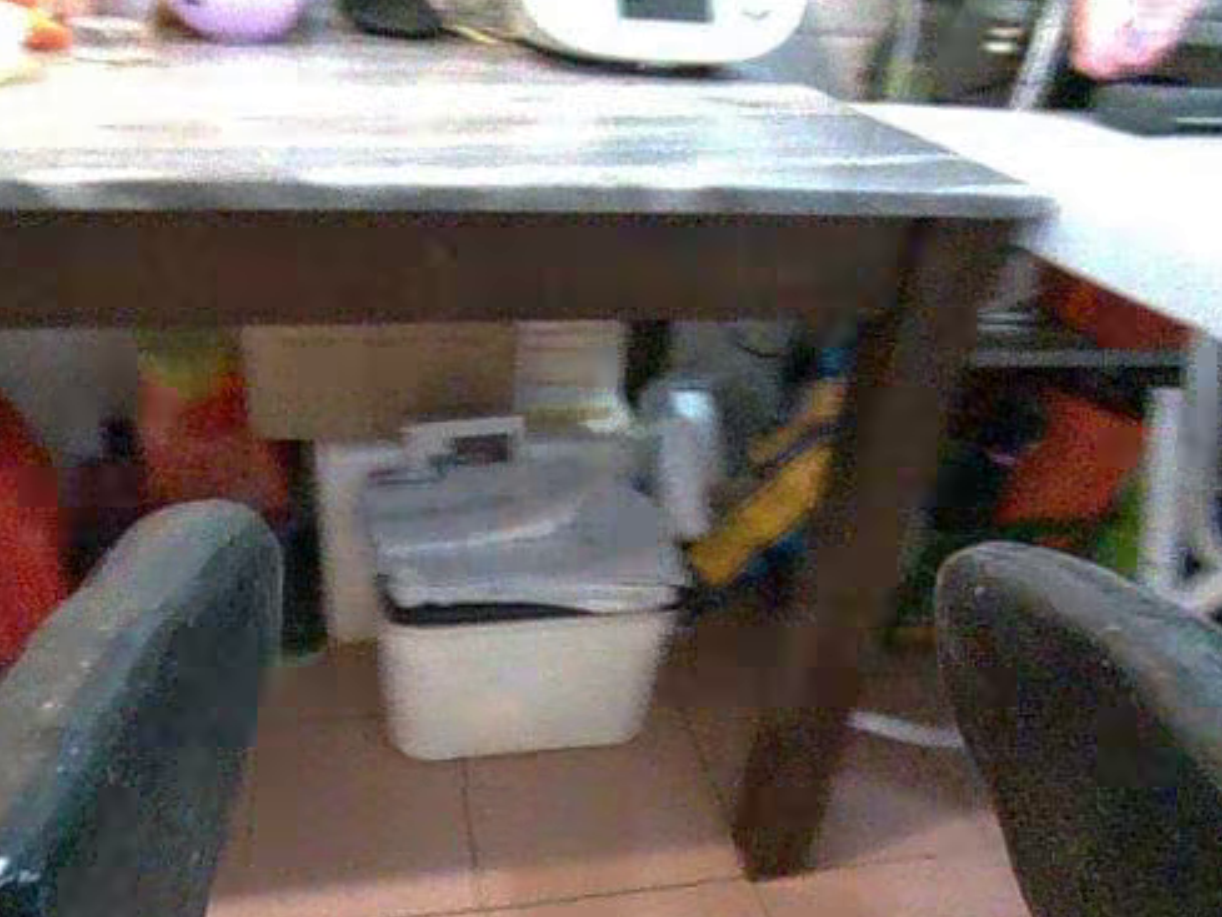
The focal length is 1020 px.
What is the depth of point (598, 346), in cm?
116.9
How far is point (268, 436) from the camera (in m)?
1.101
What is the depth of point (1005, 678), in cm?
9.0
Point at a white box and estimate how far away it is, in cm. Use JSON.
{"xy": [568, 680], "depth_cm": 106.2}
